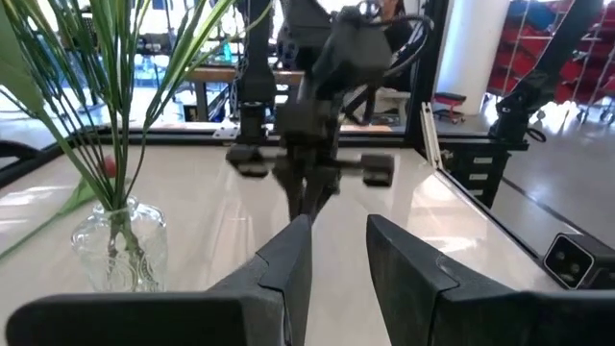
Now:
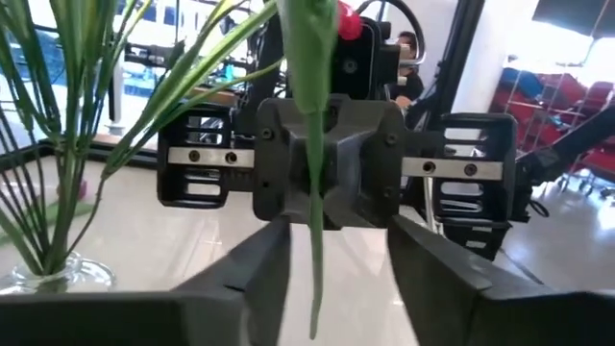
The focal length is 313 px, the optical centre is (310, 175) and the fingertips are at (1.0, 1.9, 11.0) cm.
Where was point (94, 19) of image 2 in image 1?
[121, 6]
